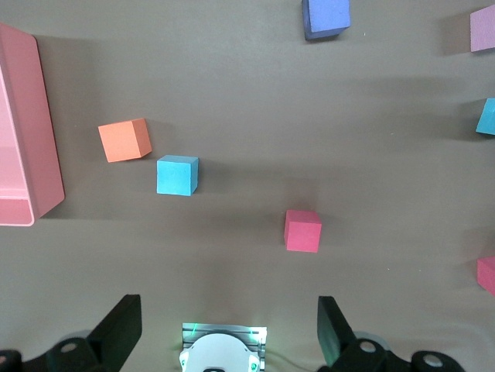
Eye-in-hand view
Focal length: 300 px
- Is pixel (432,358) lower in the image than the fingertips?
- Yes.
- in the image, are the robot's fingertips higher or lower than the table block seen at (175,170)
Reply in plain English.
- In the image, the robot's fingertips appear lower than the table block seen at (175,170).
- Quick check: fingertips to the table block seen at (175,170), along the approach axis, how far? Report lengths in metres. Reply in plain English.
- The table block seen at (175,170) lies ahead of the gripper tips, along the gripper axis, by 0.356 metres.
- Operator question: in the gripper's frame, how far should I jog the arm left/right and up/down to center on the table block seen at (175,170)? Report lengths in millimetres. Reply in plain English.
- To center the table block seen at (175,170) on the tool axis, the gripper moves 117 millimetres to the left and 63 millimetres up.
